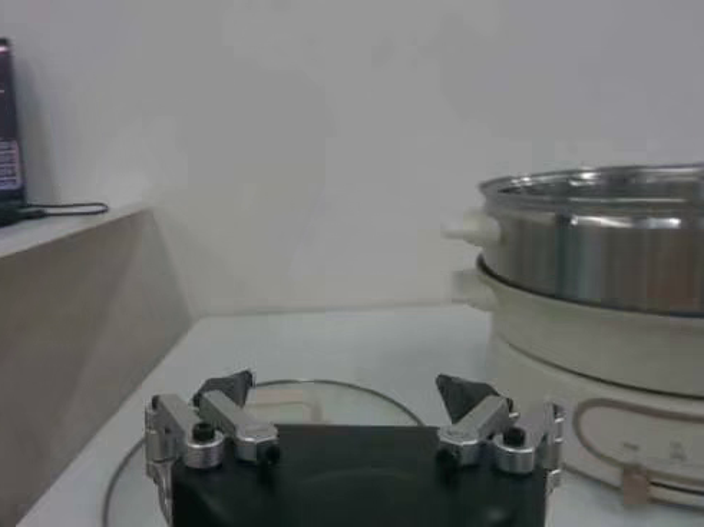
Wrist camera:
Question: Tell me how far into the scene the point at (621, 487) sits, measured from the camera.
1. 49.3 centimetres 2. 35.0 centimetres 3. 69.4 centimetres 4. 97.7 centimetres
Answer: 2

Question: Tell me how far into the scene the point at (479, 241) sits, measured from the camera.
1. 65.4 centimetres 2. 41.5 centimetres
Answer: 2

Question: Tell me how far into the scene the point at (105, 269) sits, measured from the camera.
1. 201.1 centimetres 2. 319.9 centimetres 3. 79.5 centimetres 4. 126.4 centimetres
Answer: 3

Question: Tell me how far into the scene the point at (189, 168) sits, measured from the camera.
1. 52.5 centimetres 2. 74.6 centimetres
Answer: 2

